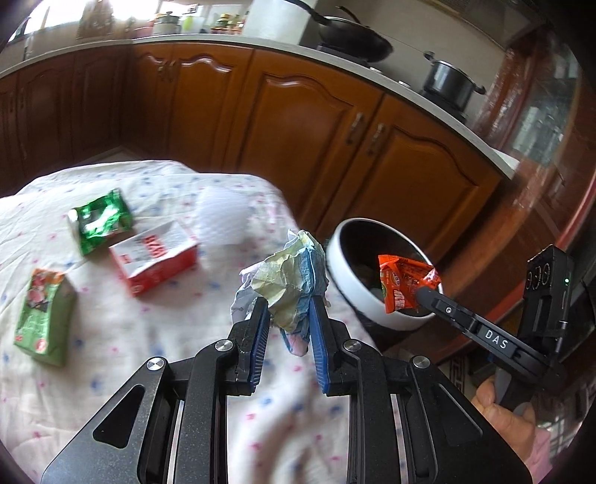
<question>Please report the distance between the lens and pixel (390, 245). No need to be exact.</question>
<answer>0.38 metres</answer>
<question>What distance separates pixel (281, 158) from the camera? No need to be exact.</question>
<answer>0.73 metres</answer>
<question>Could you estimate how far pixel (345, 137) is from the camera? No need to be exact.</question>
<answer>0.60 metres</answer>
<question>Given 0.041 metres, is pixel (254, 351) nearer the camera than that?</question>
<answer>no</answer>
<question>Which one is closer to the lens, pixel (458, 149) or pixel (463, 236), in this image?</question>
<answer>pixel (458, 149)</answer>
